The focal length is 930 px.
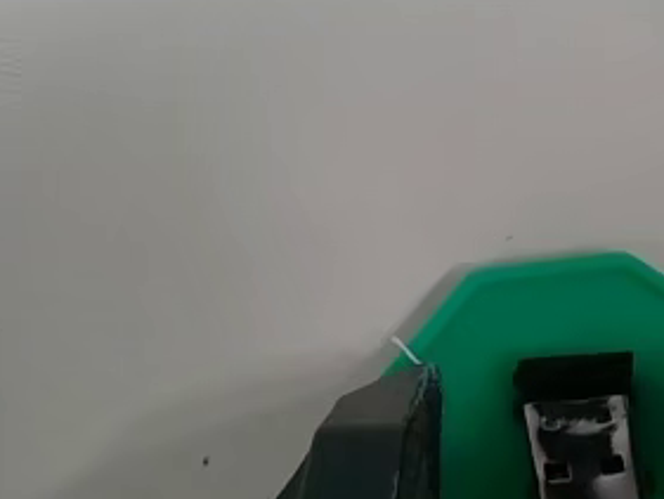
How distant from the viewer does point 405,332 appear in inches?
4.34

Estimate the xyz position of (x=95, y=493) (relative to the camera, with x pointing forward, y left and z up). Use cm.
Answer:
(10.9, 2.7, -2.8)

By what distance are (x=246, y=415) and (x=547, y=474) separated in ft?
0.116

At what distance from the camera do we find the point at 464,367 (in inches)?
4.18

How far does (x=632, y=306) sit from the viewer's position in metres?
0.106

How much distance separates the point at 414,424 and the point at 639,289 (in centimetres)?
4.3

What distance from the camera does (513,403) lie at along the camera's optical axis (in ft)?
0.337

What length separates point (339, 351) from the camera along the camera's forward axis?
0.363 ft

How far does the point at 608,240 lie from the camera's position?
0.369 ft

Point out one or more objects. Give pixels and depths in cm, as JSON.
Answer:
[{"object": "receiver", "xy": [582, 462], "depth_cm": 9.6}]

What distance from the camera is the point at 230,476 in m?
0.106

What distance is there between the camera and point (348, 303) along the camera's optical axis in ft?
0.373

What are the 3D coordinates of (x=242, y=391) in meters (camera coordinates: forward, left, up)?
(0.111, 0.010, -0.017)
